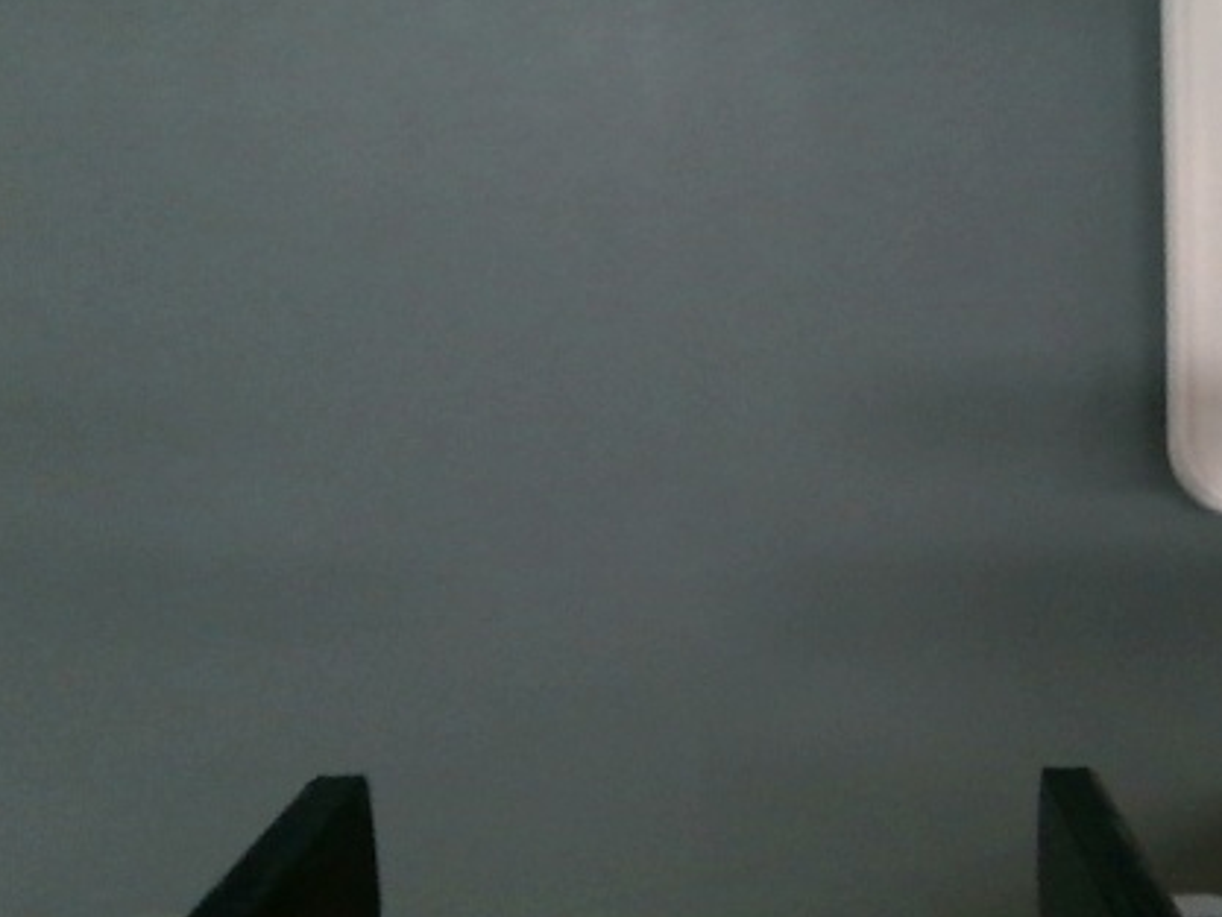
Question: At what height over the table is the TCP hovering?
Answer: 31.9 cm

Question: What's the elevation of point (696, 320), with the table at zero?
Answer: 0.0 cm

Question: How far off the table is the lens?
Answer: 46.4 cm

